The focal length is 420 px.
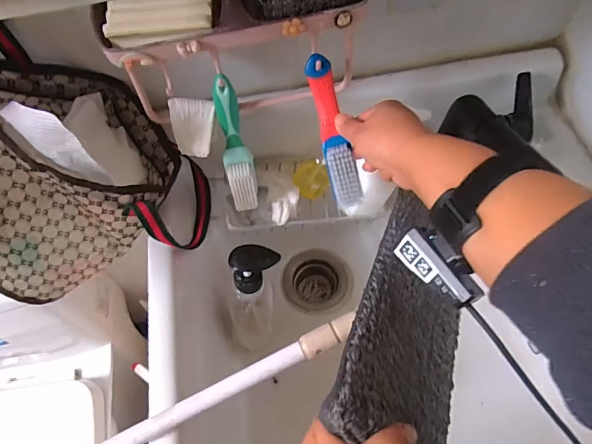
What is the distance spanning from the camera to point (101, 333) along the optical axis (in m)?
0.83

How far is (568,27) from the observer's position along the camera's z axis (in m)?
0.56

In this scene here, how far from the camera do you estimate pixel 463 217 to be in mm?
284

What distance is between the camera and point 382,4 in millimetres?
488

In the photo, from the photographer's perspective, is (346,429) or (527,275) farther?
(346,429)

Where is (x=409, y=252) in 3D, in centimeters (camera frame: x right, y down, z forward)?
(9.0, 2.4, 34.1)

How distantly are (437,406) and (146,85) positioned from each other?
1.291 ft

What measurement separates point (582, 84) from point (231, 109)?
44.5 cm

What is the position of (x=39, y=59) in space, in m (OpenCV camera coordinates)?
(-0.286, -0.182, 0.452)

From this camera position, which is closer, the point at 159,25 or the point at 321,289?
the point at 159,25

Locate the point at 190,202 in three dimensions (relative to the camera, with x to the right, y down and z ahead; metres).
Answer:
(-0.143, -0.026, 0.559)

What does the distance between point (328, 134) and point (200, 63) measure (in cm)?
14.8

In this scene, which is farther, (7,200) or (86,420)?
(86,420)

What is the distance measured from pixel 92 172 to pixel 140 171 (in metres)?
0.11

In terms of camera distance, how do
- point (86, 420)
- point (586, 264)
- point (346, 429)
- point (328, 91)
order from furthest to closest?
1. point (86, 420)
2. point (328, 91)
3. point (346, 429)
4. point (586, 264)

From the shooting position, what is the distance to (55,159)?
38.5cm

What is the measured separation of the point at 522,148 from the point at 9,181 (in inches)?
20.72

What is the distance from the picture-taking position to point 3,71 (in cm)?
42.9

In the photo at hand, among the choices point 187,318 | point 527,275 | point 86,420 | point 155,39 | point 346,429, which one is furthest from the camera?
point 86,420

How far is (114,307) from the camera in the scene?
2.871 feet

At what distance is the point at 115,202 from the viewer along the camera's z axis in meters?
0.44

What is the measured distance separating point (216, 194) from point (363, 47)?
262mm

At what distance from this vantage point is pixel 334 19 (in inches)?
14.95
